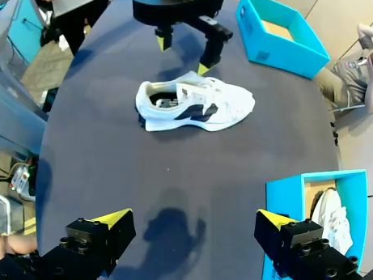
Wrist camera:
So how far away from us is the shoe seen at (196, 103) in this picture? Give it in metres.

0.340 m

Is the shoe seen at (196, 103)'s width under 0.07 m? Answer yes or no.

no

